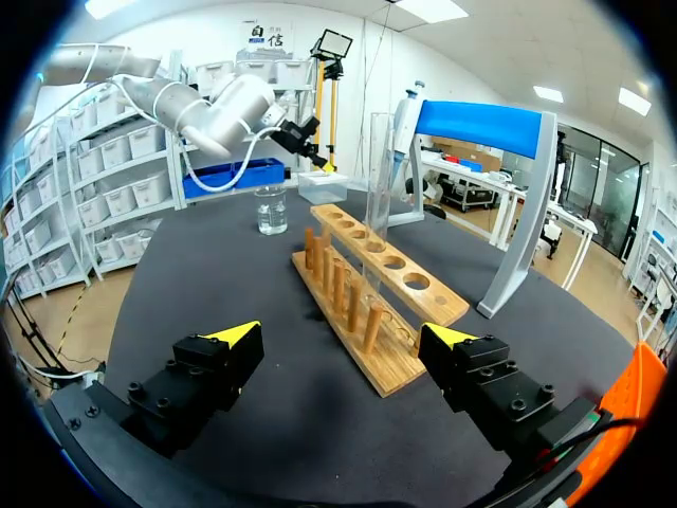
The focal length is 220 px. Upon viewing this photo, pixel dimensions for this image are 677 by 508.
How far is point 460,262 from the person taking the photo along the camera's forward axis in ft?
1.153

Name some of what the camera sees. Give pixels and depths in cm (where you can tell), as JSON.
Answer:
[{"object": "blue-barred stand", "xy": [481, 121], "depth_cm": 23.3}, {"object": "wooden rack", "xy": [365, 291]}, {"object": "beaker", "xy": [272, 207]}, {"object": "pipette", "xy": [407, 118], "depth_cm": 32.0}]

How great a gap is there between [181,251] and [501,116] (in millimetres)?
582

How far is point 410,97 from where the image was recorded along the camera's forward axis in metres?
0.306

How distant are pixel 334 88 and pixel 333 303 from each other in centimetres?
213.4

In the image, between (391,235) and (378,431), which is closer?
(378,431)

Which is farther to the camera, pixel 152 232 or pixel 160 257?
pixel 152 232

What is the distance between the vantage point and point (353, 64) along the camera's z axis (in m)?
1.991

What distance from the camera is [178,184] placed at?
134.6 cm

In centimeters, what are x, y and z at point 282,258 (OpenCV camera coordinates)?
(-9.7, 1.9, 35.1)

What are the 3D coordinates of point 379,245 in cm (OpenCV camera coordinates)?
(3.4, -0.2, 21.0)

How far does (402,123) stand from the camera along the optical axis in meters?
0.326

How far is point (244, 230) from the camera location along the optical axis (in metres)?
0.438

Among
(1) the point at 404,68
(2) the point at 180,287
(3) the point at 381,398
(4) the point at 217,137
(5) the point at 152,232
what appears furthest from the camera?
(1) the point at 404,68

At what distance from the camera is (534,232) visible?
255 millimetres

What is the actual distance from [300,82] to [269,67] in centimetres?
30.7

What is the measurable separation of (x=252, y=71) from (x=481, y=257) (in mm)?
1919

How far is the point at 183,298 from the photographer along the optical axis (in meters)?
0.247
